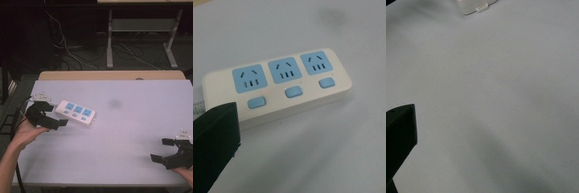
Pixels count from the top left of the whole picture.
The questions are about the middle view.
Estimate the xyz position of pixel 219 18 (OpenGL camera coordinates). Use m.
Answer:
(-0.113, 0.127, -0.295)

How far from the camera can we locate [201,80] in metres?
0.238

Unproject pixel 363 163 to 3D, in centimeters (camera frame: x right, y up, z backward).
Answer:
(8.6, -7.8, -19.3)

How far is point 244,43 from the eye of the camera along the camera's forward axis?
27.2 cm

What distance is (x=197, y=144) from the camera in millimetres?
64

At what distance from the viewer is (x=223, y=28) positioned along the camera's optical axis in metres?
0.284

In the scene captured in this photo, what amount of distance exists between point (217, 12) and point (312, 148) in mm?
266

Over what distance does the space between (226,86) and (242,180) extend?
100 millimetres

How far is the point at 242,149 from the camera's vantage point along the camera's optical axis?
0.197 meters

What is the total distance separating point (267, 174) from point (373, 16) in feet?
1.073

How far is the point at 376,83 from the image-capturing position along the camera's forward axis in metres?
0.247

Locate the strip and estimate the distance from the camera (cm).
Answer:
(277,86), 20.0 cm

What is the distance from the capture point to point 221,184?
0.594 ft

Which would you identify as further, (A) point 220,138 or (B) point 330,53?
(B) point 330,53

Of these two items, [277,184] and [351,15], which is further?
[351,15]

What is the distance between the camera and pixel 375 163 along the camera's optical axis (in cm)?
19.3

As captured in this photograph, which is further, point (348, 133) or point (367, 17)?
point (367, 17)

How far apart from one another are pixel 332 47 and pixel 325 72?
0.281 ft
